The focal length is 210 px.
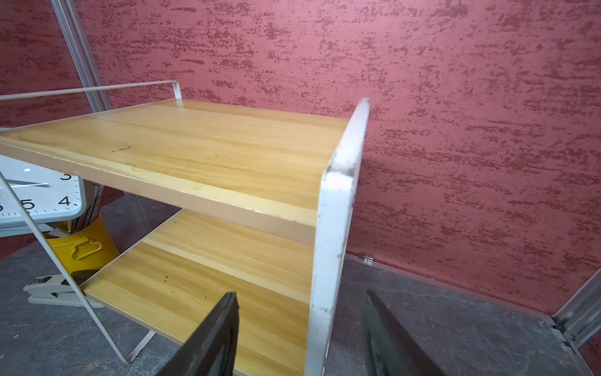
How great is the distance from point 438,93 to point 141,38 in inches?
25.44

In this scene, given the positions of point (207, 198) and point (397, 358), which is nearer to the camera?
point (397, 358)

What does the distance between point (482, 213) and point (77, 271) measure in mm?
769

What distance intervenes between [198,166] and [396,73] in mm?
357

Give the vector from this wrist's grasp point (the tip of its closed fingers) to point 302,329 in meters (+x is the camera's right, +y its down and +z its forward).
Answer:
(0.005, 0.091, 0.125)

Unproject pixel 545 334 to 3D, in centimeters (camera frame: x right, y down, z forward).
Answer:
(45.3, 25.5, 38.4)

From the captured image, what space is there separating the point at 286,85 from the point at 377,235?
1.228 feet

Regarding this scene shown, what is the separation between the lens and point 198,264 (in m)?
0.283

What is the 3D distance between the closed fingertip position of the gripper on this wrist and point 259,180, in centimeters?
6.3

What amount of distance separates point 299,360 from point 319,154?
0.180 meters

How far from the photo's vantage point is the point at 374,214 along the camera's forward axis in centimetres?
48.2

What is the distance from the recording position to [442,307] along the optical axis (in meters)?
0.418

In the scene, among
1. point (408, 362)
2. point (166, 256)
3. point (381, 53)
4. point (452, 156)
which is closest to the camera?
point (408, 362)

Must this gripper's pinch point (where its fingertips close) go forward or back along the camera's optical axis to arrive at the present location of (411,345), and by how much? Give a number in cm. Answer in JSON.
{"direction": "back", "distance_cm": 2.7}

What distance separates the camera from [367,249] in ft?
1.744

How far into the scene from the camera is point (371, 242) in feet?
1.699

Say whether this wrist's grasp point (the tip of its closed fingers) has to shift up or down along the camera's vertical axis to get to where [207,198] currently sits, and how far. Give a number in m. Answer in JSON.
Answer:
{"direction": "up", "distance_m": 0.044}

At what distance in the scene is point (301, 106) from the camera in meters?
0.432

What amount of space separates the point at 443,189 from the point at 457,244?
0.129m

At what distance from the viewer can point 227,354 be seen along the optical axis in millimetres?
85

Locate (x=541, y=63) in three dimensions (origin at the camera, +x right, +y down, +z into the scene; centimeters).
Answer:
(34.2, -15.6, 29.3)

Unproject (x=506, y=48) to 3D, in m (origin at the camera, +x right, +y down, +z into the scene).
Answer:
(0.298, -0.179, 0.298)

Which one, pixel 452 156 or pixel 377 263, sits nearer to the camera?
pixel 452 156

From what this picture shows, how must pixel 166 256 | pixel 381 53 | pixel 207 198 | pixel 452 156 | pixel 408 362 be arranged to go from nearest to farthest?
pixel 408 362
pixel 207 198
pixel 166 256
pixel 381 53
pixel 452 156

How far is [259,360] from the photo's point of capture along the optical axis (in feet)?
0.645

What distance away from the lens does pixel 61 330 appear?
35.7cm

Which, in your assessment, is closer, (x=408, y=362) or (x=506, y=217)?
(x=408, y=362)
